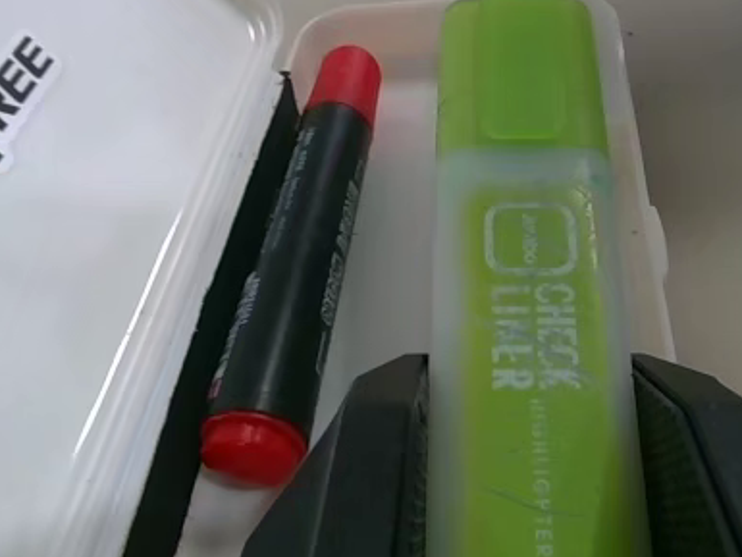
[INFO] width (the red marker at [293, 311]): 1.6 centimeters
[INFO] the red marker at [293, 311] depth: 14.2 centimeters
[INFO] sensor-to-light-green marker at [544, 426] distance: 8.2 centimeters
